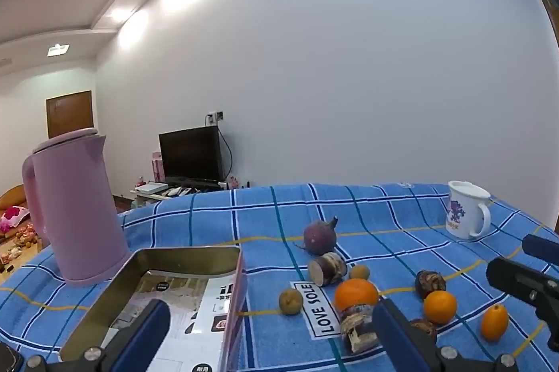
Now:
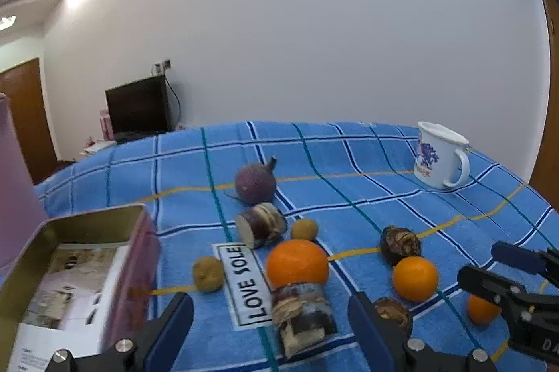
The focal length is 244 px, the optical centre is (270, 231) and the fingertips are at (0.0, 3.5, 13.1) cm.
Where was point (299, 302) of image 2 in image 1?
[361, 316]
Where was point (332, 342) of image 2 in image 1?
[380, 348]
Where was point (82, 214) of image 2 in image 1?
[174, 248]
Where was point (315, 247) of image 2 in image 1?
[369, 284]
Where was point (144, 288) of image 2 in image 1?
[240, 310]
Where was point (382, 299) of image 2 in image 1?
[415, 320]
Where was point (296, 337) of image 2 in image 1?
[359, 337]
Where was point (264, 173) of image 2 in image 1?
[328, 229]
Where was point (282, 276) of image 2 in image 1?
[348, 301]
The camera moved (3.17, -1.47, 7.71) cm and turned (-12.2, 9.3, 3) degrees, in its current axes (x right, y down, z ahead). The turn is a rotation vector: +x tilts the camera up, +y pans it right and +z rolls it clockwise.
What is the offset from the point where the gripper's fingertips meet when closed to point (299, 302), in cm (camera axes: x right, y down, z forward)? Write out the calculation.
Same point in image 1: (361, 316)
Lens distortion: too large to triangulate
Depth by eye ≈ 13.6 cm
Right of the camera ≈ 1.7 cm
Down from the camera ≈ 4.1 cm
From the fingertips = (right, down, depth) - fingertips = (1.7, 4.1, 13.6) - (0.0, 3.5, 13.1) = (1.7, 0.6, 0.5) cm
Between the fingers? yes
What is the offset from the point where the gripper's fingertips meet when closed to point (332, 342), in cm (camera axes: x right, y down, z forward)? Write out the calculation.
Same point in image 1: (380, 348)
Lens distortion: too large to triangulate
Depth by eye ≈ 14.9 cm
Right of the camera ≈ 4.2 cm
Down from the camera ≈ 7.5 cm
From the fingertips = (right, down, depth) - fingertips = (4.2, 7.5, 14.9) - (0.0, 3.5, 13.1) = (4.2, 4.0, 1.8) cm
Between the fingers? no
